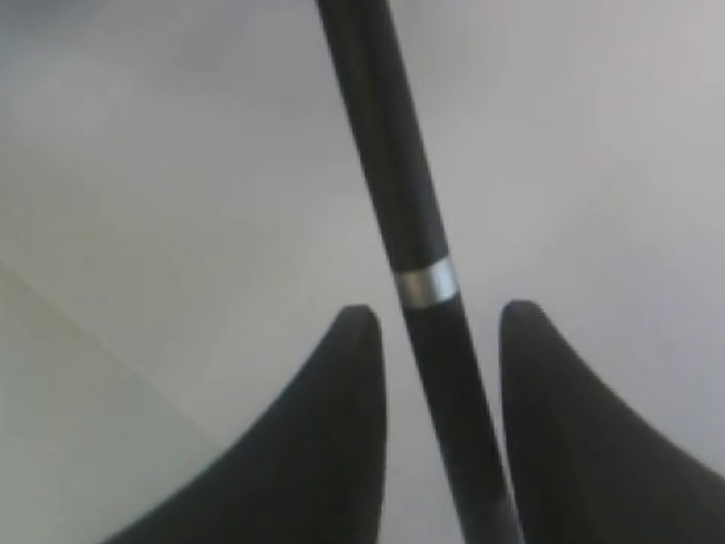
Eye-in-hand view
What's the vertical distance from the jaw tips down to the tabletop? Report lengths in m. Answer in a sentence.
I'd estimate 0.045 m.
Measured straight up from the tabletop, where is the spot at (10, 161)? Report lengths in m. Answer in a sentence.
Its height is 0.000 m.
